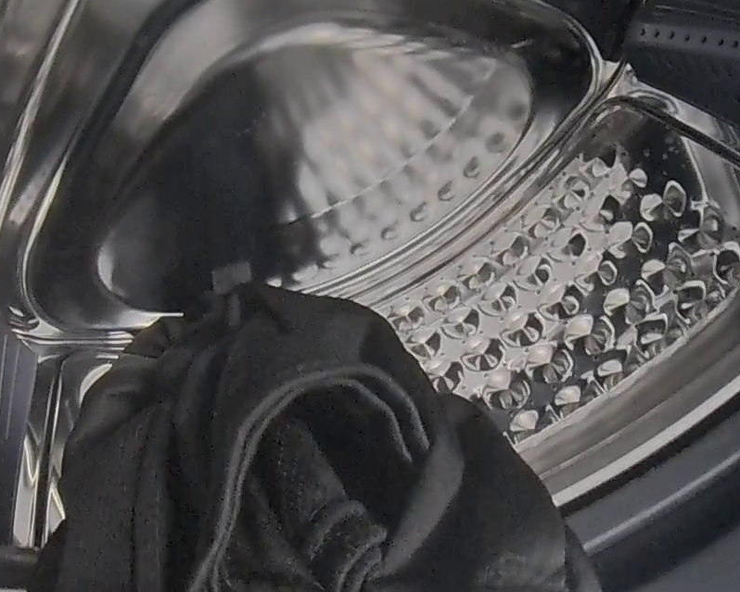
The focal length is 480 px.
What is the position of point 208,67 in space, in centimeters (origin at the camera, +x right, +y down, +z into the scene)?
(-7.3, -11.0, 21.8)

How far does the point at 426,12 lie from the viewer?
241mm

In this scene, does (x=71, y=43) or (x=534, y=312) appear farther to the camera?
(x=534, y=312)

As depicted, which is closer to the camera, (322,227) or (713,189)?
(713,189)

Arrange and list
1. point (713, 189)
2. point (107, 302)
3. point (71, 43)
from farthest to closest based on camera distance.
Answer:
point (107, 302), point (713, 189), point (71, 43)

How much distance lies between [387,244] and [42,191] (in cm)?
21.3

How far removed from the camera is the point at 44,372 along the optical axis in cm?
25.7

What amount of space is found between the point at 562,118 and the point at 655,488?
276mm

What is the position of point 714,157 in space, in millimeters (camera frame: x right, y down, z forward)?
(181, -83, 231)

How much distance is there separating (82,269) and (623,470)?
11.05 inches

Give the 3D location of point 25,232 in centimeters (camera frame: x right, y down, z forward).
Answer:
(-18.3, -4.4, 22.9)

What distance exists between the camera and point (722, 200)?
0.22 m

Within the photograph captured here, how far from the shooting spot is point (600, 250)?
271 mm

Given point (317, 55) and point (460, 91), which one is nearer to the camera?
point (317, 55)

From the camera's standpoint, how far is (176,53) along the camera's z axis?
0.21m

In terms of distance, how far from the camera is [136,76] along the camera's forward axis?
20.5 cm

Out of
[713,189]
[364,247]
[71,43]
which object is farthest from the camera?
[364,247]

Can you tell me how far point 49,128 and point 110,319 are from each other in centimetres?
12.6

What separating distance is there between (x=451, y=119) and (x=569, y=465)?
240 mm

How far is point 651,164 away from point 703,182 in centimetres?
3.6

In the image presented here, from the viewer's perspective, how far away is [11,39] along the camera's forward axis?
17.6 cm

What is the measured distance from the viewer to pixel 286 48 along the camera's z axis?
230 millimetres

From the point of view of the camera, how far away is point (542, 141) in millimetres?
324
